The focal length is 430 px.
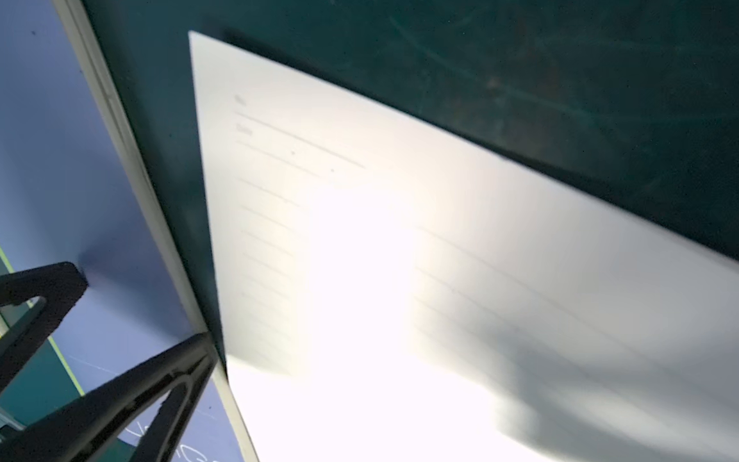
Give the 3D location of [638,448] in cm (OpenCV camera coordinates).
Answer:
(5.7, 4.3, 8.3)

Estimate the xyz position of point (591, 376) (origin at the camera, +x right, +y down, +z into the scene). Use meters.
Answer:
(0.046, 0.028, 0.083)

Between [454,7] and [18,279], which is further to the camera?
[18,279]

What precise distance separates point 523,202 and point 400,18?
3.8 centimetres

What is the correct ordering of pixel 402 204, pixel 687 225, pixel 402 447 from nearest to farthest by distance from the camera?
pixel 687 225 → pixel 402 204 → pixel 402 447

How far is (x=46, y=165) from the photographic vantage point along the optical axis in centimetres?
16.9

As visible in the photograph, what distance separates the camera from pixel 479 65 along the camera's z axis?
0.076 metres

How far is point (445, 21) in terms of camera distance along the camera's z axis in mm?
77

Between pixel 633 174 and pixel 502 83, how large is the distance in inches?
1.03

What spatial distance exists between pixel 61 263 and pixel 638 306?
8.21 inches

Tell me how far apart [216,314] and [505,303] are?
107mm

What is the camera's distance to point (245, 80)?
105mm

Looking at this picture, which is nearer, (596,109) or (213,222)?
(596,109)

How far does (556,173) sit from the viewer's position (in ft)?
0.245

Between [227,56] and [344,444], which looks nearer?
[227,56]

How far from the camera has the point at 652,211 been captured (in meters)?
0.068

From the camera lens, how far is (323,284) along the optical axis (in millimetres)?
117

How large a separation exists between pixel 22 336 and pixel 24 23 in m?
0.102

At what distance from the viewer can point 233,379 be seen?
0.164 metres

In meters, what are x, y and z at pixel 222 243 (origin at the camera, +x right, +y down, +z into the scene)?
(-0.043, 0.004, 0.134)

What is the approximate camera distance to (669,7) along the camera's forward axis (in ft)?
0.193

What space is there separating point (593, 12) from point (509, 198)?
30 mm

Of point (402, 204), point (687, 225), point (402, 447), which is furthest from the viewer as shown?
point (402, 447)
